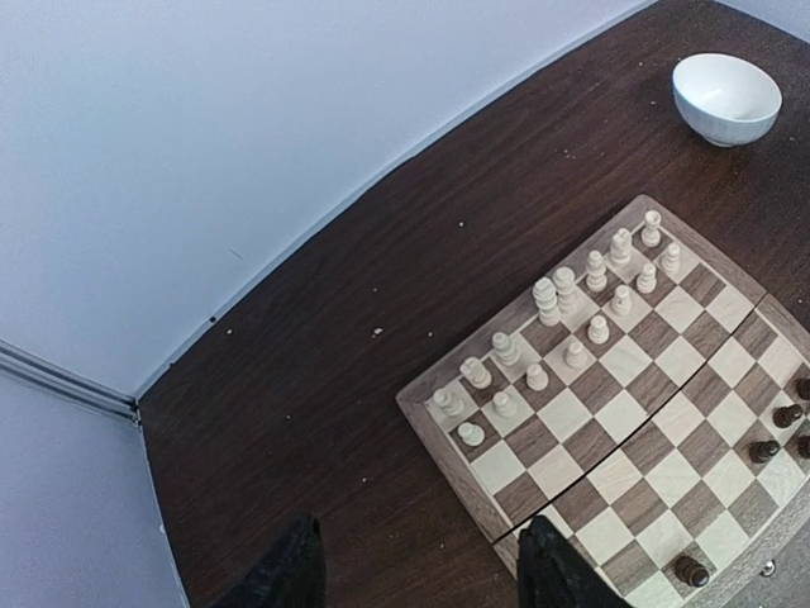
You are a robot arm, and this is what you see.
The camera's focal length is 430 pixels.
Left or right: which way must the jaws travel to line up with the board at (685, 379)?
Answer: Right
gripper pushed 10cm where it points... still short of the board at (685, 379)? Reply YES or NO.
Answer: YES
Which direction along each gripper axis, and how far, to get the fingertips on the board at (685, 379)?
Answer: 19.1cm to the right / 6.4cm down / 16.1cm forward
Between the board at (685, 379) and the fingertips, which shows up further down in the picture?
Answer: The fingertips
